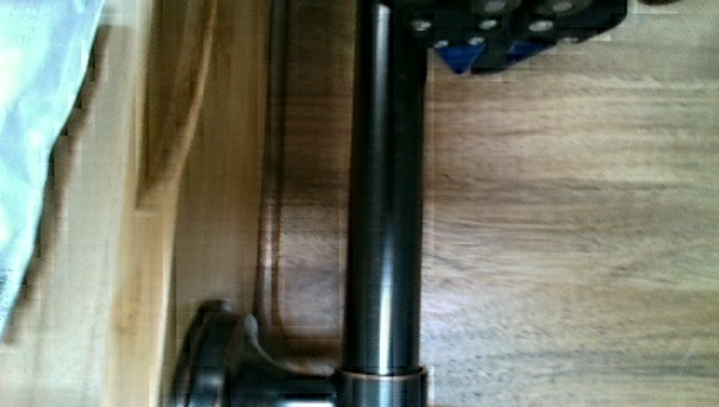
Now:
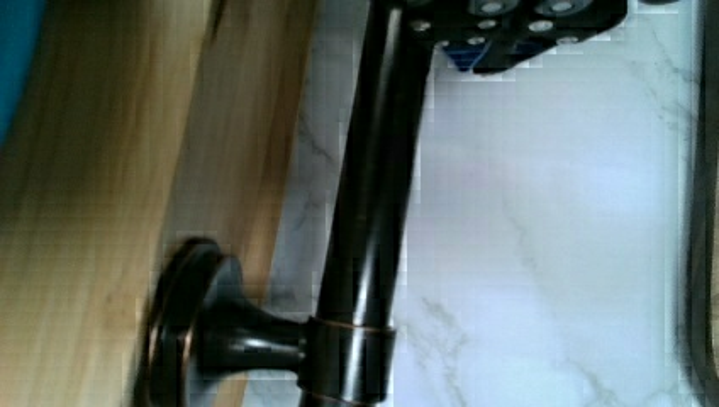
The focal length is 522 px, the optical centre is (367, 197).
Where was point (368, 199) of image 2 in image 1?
moved
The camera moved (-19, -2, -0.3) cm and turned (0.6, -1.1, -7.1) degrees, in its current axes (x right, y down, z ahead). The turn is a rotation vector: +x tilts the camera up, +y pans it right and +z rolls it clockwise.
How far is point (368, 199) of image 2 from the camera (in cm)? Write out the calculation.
In image 1: it moved, so can't triangulate
Depth by eye ≈ 12.4 cm
